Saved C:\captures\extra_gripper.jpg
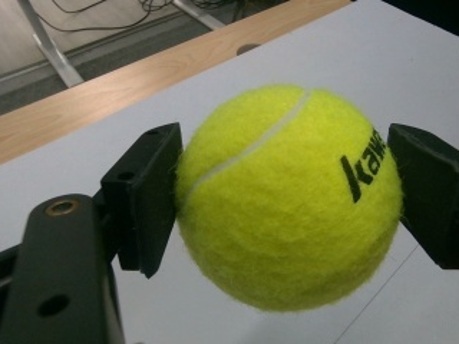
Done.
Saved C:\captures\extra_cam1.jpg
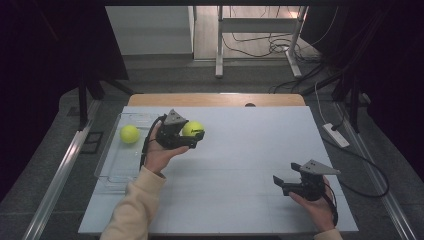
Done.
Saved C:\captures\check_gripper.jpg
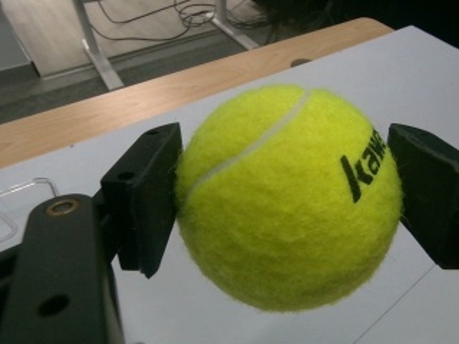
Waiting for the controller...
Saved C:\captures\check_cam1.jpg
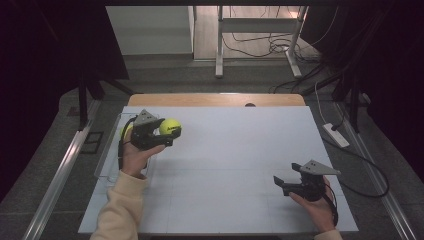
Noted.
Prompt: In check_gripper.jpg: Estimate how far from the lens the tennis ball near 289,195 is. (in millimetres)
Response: Around 77mm.

